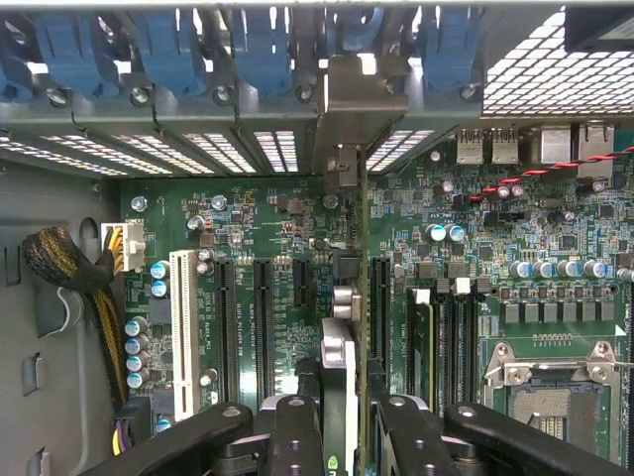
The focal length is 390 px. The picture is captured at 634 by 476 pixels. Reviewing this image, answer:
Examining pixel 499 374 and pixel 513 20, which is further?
pixel 499 374

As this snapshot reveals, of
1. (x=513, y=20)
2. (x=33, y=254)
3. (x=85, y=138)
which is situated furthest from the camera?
(x=33, y=254)

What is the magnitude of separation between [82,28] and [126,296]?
15.5 cm

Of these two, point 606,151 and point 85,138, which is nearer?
point 85,138

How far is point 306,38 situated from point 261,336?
0.15m

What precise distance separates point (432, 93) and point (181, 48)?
60mm

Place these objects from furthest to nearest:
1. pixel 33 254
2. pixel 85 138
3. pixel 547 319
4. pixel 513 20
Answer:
pixel 547 319 → pixel 33 254 → pixel 85 138 → pixel 513 20

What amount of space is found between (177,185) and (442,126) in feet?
0.47

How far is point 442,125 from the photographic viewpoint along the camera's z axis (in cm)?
10.9

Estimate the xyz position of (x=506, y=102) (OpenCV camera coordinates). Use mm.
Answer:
(77, -56, 155)

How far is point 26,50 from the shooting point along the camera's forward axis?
0.293 feet

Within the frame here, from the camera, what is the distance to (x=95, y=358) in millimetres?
192

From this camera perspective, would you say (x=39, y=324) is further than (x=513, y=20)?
Yes

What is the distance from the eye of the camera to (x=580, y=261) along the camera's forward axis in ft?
0.69

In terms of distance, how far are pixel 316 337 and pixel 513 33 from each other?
0.16m

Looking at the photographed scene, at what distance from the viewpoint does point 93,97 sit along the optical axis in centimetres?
9.2

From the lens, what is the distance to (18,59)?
8.8cm

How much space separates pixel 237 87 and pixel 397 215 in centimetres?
13.1

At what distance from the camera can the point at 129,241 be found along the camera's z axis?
18.4cm

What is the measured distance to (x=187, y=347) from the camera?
19.8cm

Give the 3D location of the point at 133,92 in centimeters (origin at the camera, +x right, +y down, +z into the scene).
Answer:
(-4.4, -3.6, 9.4)

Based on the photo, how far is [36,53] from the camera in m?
0.09

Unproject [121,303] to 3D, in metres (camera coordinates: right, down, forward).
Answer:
(-0.101, 0.032, 0.201)
